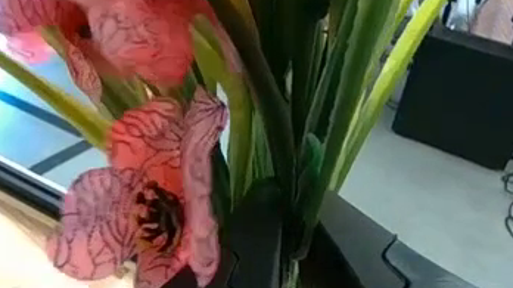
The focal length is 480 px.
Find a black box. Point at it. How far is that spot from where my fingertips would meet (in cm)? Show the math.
Where the fingertips would meet: pixel (297, 202), depth: about 10.9 cm
Black box: pixel (475, 86), depth: about 234.3 cm
Forward = object depth - fingertip depth = 234.3 - 10.9 = 223.4 cm
Right of the fingertips: about 109.1 cm
Down from the fingertips: about -18.9 cm
Total distance = sqrt(forward^2 + right^2 + down^2) = sqrt(223.4^2 + 109.1^2 + (-18.9)^2) = 249.3 cm
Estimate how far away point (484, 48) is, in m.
2.323
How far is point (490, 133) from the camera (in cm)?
240.3
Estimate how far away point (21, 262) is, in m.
0.419
